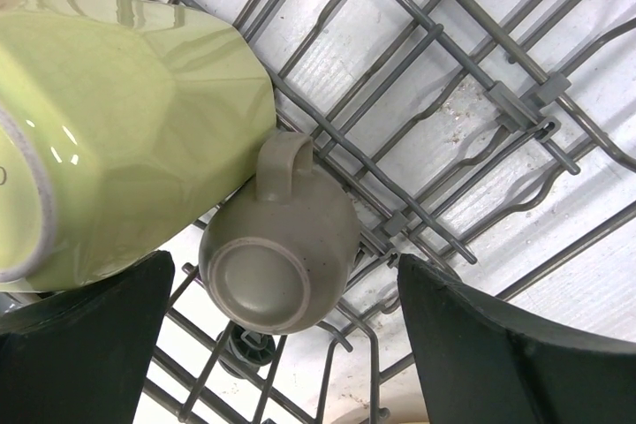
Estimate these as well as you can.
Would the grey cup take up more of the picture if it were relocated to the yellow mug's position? Yes
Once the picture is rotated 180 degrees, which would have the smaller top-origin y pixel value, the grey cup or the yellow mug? The grey cup
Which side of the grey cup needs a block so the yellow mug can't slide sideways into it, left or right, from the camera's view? Left
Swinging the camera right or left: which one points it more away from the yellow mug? Right
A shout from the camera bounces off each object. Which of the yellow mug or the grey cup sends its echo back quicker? The yellow mug
